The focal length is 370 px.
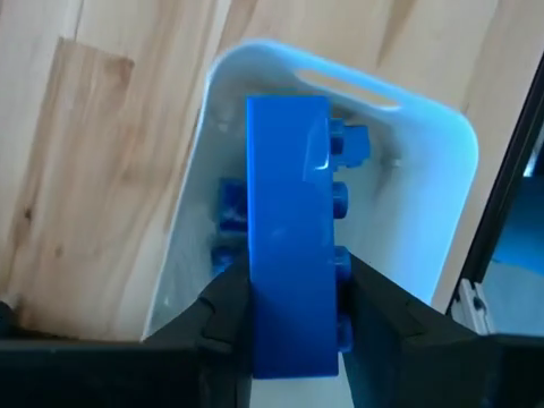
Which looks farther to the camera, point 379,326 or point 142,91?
point 142,91

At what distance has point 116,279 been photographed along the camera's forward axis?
0.252m

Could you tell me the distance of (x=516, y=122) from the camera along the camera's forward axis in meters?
0.292

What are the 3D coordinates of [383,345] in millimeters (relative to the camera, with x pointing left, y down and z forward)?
(-20, 26, 67)

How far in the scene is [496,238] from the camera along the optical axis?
29.8cm

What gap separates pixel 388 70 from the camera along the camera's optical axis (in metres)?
0.264

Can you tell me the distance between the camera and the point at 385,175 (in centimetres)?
25.8

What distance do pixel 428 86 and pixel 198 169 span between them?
7.03 inches

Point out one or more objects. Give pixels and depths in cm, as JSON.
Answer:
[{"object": "long blue brick", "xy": [288, 227], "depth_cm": 8.5}]

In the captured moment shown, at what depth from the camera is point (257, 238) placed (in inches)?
3.37

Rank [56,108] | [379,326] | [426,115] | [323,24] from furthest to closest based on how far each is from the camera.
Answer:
1. [323,24]
2. [56,108]
3. [426,115]
4. [379,326]

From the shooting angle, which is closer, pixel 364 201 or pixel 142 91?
pixel 142 91

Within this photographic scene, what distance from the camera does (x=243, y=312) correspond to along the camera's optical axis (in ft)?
0.232

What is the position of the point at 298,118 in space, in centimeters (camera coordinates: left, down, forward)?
(-0.6, -2.0, 8.6)

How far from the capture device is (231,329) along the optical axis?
6.3 centimetres

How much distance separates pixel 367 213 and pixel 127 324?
0.623 ft

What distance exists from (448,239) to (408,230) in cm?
3.3
